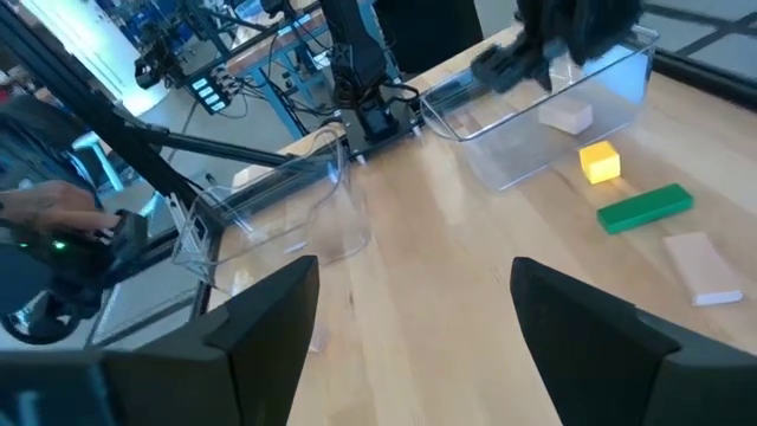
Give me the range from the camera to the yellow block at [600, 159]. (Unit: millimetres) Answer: 408 mm
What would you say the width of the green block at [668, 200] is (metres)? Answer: 0.028 m
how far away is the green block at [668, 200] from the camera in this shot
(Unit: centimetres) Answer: 35.5 cm
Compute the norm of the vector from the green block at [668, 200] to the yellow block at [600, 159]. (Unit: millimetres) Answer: 78 mm
